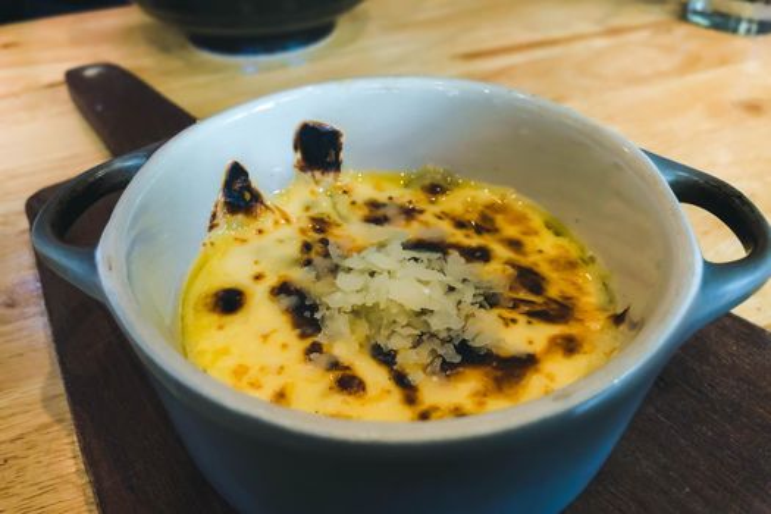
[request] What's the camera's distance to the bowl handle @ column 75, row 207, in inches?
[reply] 11.5in.
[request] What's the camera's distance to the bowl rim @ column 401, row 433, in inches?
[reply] 8.7in.
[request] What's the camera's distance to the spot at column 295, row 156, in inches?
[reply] 13.8in.
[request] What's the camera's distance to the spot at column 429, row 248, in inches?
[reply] 12.8in.
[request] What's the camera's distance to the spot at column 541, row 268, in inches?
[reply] 12.5in.
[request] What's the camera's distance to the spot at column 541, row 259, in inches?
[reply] 12.6in.
